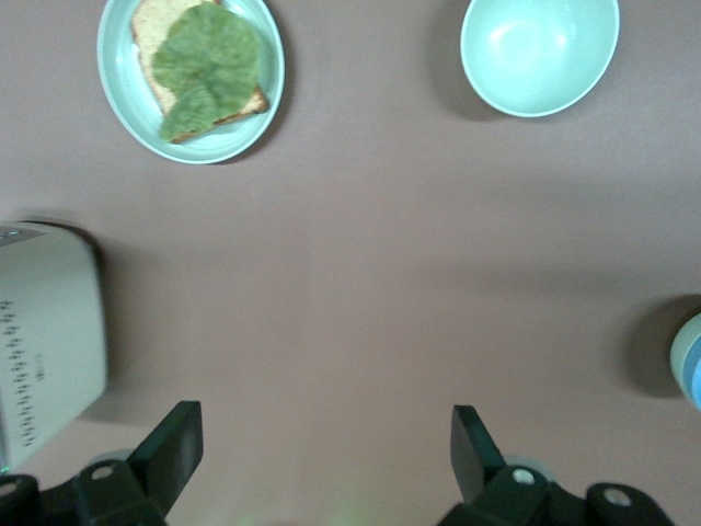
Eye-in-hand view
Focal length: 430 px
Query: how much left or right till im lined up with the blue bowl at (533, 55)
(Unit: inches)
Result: 7.4 inches right
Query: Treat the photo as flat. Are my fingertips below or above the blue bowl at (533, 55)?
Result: below
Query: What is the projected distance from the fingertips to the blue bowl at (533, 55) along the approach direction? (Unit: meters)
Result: 0.277 meters
